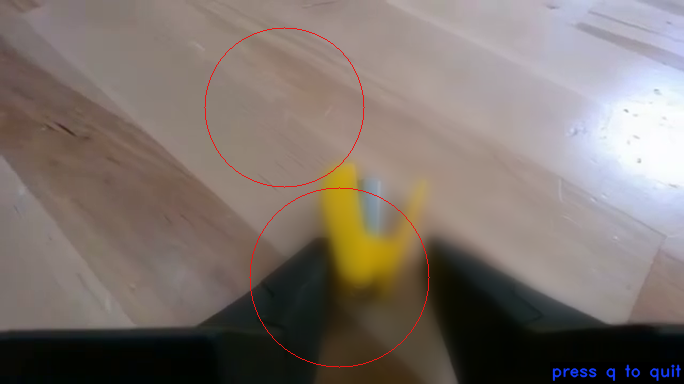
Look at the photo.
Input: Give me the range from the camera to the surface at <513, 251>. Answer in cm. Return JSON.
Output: {"result_cm": 9.9}
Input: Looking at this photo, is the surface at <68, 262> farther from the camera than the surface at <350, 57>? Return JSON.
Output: {"result": false}
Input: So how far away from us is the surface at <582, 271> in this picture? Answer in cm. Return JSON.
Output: {"result_cm": 9.6}
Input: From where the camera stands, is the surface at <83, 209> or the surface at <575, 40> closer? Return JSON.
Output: {"result": "surface at <83, 209>"}
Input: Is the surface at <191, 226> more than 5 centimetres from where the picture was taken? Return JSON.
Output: {"result": true}
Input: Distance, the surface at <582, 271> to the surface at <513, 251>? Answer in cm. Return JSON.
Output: {"result_cm": 1.9}
